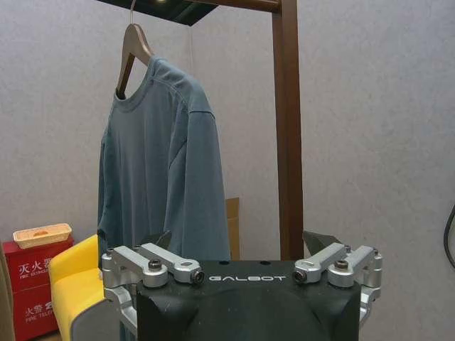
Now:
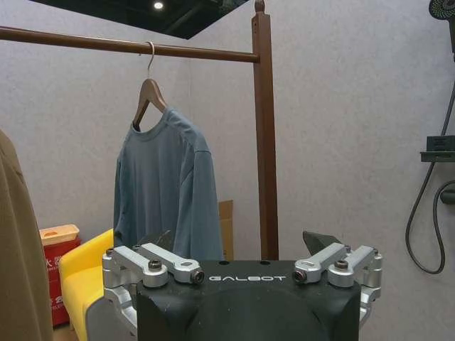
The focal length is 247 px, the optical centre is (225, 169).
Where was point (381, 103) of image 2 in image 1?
[413, 83]
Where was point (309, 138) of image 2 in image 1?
[326, 128]
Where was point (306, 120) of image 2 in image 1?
[322, 107]
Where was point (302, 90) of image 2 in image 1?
[317, 74]
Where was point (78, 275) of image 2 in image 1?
[67, 280]
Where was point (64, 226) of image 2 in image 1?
[55, 226]
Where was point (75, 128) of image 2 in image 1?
[68, 119]
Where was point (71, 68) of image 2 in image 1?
[65, 54]
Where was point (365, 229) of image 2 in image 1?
[393, 230]
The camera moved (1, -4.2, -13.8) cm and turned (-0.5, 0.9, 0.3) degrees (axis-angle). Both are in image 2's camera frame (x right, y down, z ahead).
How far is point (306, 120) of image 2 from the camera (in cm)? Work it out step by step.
In image 1: (322, 107)
Lens distortion: small
Corrected for the turn = (322, 107) rotated by (0.5, -0.9, -0.3) degrees = (317, 105)
Disparity in y = 105 - 120 = -15 px
Pixels from centre = 105 - 169 = -64 px
Depth = (focal length * move down - pixels from centre * move ahead) / disparity = (247 * (-4.2) - (-64) * (-13.8)) / (-15) = (-1037.4 - 883.2) / (-15) = -1920.6 / (-15) = 128.0 cm
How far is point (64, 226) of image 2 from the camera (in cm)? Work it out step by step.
In image 1: (55, 226)
Lens distortion: small
Corrected for the turn = (55, 226) rotated by (0.5, -0.9, -0.3) degrees = (50, 225)
Disparity in x = 50 - 64 = -14 px
Pixels from centre = 50 - 225 = -175 px
Depth = (focal length * move right - pixels from centre * move ahead) / disparity = (247 * 1 - (-175) * (-13.8)) / (-14) = (247 - 2415) / (-14) = -2168 / (-14) = 154.9 cm
